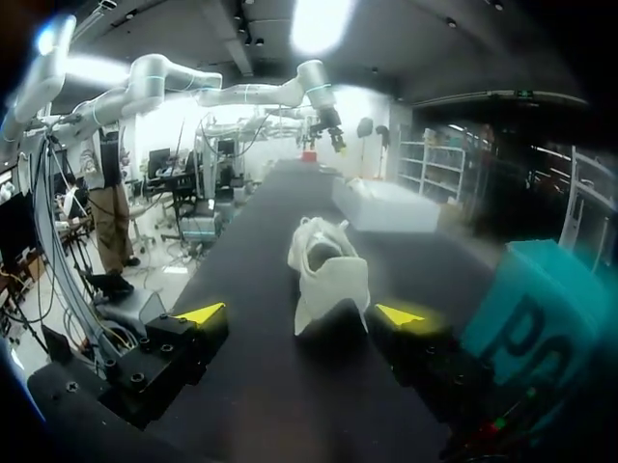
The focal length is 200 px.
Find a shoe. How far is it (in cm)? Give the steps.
Location: (342, 282)
Edge pixels: (299, 276), (367, 271)
Apparent span = √((367 - 299)² + (276 - 271)²) = 68 px
Physical span ≈ 7.3 cm
Distance = focal length × physical span / apparent span = 200 × 7.3 / 68 = 21.5 cm
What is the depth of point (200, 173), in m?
1.998
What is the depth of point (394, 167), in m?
4.649
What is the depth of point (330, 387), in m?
0.167
